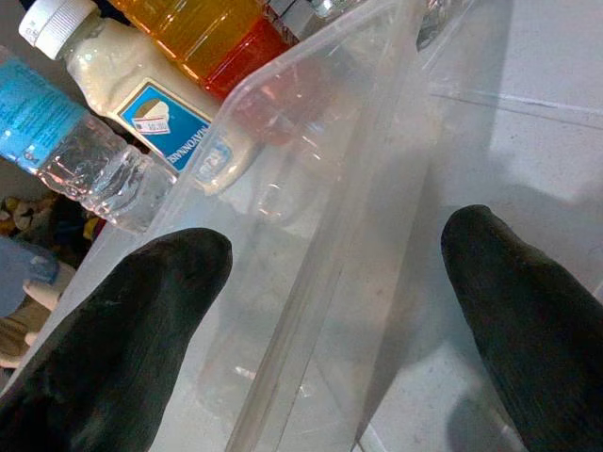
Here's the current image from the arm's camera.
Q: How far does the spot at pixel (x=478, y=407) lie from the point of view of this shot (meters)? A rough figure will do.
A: 0.09
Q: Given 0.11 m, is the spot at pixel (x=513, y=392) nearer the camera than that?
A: yes
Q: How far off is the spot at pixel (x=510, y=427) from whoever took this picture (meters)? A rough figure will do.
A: 0.08
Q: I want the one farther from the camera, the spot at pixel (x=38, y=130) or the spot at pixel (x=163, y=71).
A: spot at pixel (x=38, y=130)
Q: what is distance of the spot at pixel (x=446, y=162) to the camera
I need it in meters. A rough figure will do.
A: 0.13
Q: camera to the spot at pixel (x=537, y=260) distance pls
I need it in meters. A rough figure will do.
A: 0.07
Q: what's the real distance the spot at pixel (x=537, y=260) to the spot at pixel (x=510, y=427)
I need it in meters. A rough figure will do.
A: 0.04
